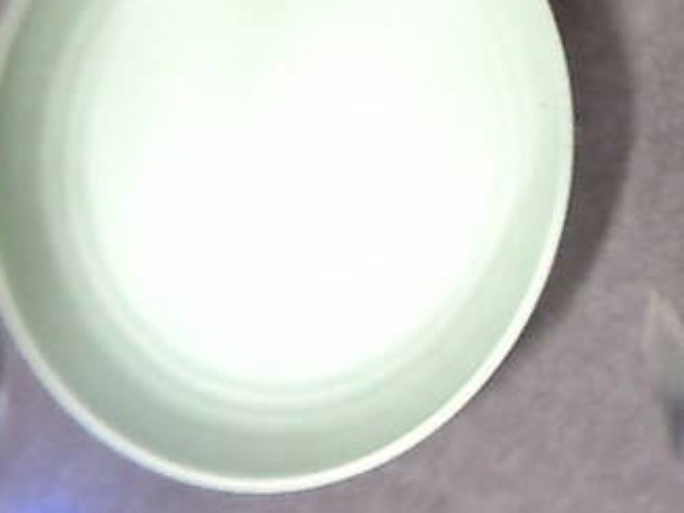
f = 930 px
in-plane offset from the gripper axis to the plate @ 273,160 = 1.9 cm left, then 3.8 cm down.
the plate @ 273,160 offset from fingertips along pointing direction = 16.5 cm.
